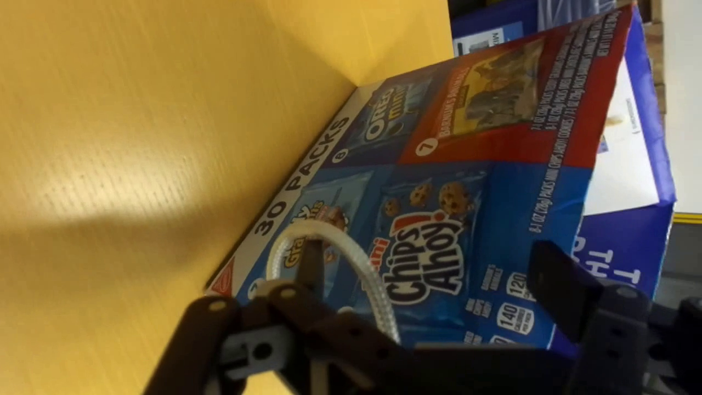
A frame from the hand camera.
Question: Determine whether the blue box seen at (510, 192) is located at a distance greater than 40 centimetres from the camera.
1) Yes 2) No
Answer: 2)

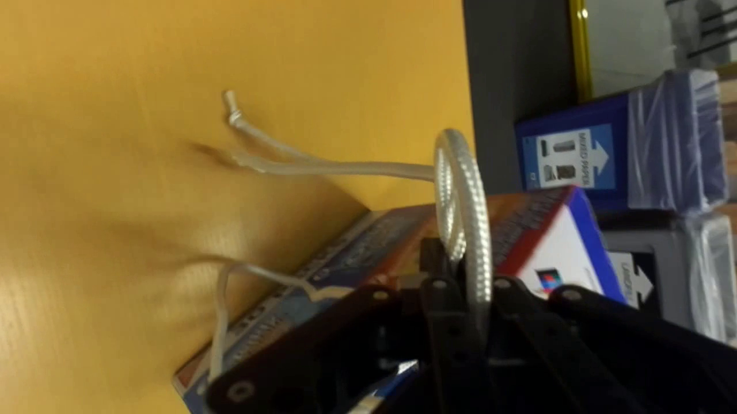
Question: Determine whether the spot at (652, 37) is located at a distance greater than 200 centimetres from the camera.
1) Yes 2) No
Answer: 1)

